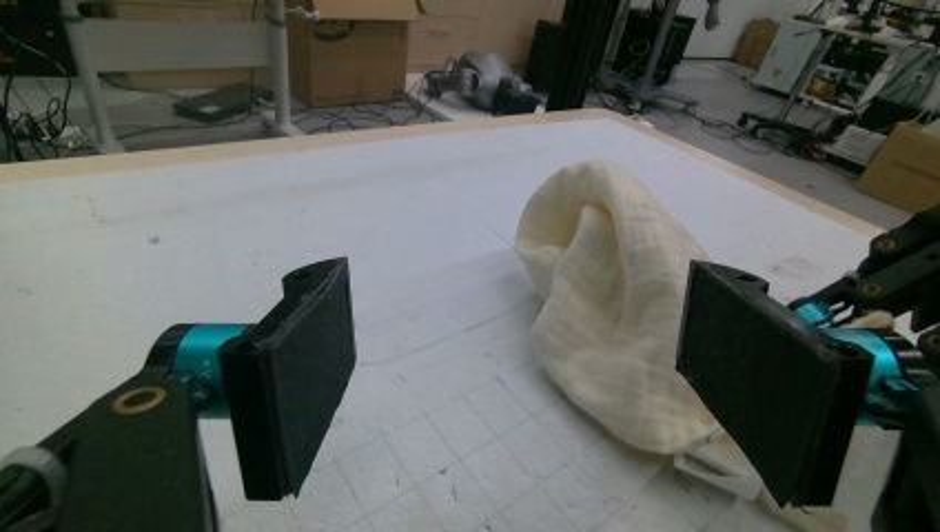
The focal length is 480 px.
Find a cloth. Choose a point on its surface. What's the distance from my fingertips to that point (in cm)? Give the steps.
Where the fingertips would meet: pixel (514, 292), depth ≈ 11.2 cm
Cloth: pixel (606, 249), depth ≈ 23.1 cm
Forward = object depth - fingertip depth = 23.1 - 11.2 = 11.9 cm
Right of the fingertips ≈ 5.6 cm
Down from the fingertips ≈ -1.4 cm
Straight-line distance = √(forward² + right² + down²) = √(11.9² + 5.6² + (-1.4)²) = 13.2 cm
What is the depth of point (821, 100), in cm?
335.5
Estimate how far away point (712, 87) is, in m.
4.149
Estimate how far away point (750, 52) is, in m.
4.629
